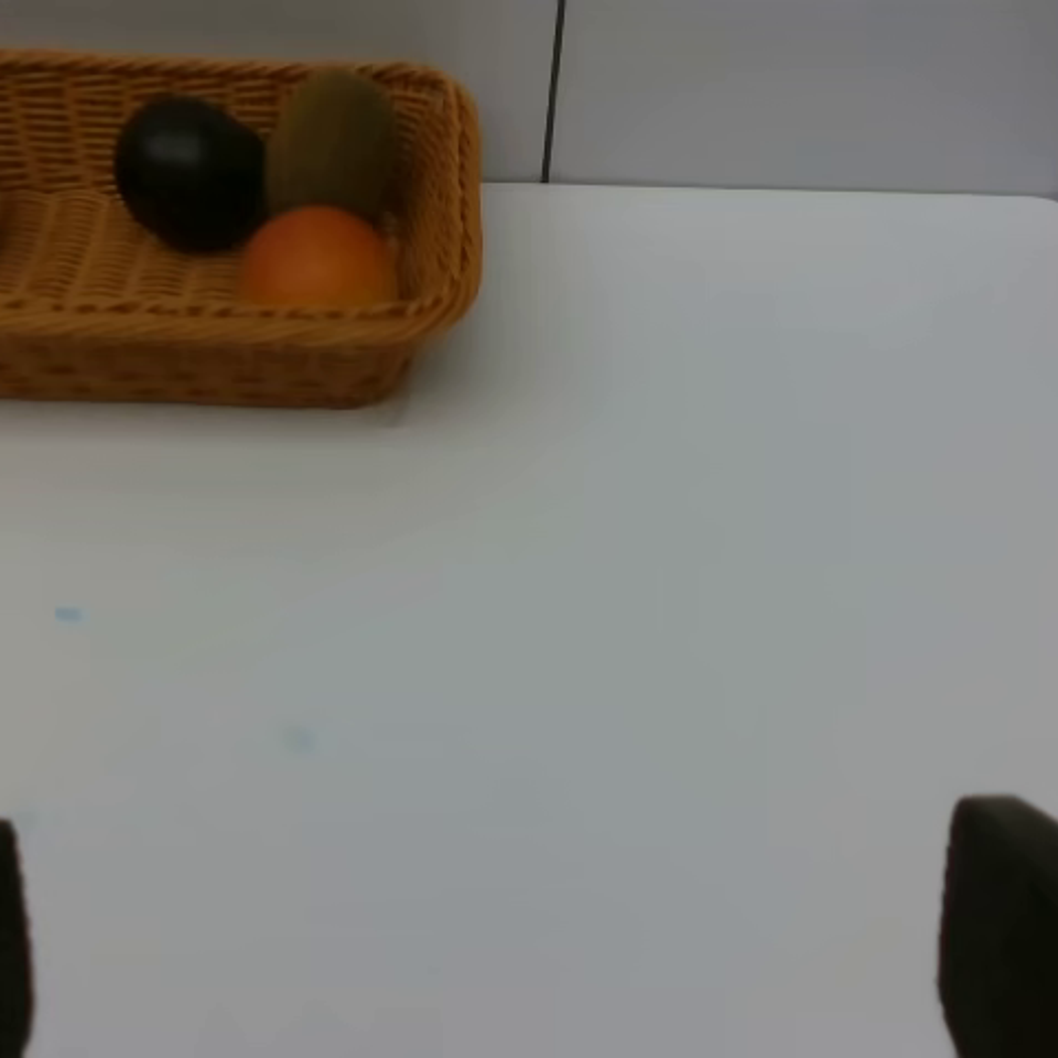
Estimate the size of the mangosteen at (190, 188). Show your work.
Actual size ~ 6.8 cm
Opposite edges: (190, 98), (190, 252)
Apparent size = 252 - 98 = 154 px
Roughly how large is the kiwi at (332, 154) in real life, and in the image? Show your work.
Actual size ~ 6.6 cm
Opposite edges: (328, 206), (341, 68)
Apparent size = sqrt((341 - 328)**2 + (206 - 68)**2) = 139 px
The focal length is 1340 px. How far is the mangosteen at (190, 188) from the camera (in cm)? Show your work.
Distance = focal length * actual size / apparent size = 1340 * 6.8 / 154 = 59.2 cm
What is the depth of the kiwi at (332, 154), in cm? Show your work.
Distance = focal length * actual size / apparent size = 1340 * 6.6 / 139 = 63.6 cm
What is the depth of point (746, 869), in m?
0.42
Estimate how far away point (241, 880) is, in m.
0.41
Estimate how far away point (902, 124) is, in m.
0.69
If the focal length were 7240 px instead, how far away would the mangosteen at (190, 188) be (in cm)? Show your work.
Distance = focal length * actual size / apparent size = 7240 * 6.8 / 154 = 319.7 cm
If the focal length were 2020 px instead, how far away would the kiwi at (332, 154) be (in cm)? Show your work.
Distance = focal length * actual size / apparent size = 2020 * 6.6 / 139 = 95.9 cm
